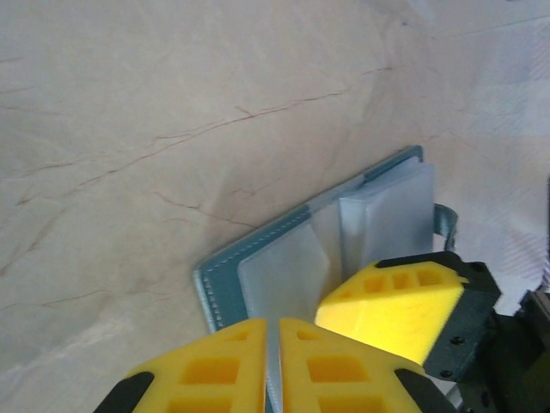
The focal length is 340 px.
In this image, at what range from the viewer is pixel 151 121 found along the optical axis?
0.103m

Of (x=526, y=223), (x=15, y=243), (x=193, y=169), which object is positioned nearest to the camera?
(x=15, y=243)

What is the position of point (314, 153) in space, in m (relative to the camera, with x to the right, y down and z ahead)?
(0.020, -0.024, 0.151)

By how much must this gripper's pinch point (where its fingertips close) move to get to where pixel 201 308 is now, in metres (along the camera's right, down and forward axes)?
(-0.026, 0.002, 0.032)

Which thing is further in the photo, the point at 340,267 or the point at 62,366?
the point at 340,267

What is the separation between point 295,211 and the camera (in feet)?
0.477

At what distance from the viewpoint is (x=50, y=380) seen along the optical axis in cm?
9.5

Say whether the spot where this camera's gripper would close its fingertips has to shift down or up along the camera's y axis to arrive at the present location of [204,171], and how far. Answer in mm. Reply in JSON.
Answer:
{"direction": "up", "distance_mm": 48}

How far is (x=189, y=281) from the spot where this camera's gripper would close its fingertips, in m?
0.041

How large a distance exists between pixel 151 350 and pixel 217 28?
11.1cm

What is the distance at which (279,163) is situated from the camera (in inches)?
5.46

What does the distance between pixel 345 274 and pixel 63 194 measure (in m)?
0.130

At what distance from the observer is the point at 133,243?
10.5cm

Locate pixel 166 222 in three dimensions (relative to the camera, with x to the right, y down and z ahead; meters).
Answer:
(-0.034, 0.005, 0.111)

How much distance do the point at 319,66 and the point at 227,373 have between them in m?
0.124

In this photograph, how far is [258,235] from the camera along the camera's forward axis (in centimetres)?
13.2

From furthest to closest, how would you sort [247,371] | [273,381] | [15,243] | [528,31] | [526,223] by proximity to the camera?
[526,223] → [528,31] → [273,381] → [15,243] → [247,371]

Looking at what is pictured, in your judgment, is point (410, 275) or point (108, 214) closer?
point (108, 214)

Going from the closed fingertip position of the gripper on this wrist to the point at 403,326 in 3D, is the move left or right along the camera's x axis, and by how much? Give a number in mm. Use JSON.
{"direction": "right", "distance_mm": 60}

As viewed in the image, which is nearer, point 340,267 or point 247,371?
point 247,371

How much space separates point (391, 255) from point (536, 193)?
372 mm

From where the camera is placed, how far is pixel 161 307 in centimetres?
11.4

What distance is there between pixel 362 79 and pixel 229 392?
0.152 m

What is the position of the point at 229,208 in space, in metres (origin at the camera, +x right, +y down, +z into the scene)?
(-0.015, 0.000, 0.126)

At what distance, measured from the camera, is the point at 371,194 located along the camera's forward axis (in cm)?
16.4

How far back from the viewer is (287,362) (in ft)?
0.216
